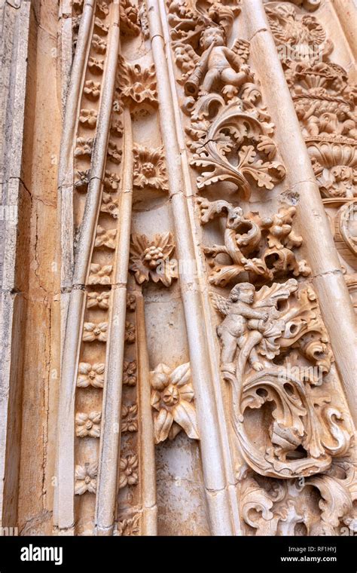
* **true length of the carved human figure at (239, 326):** 0.34 m
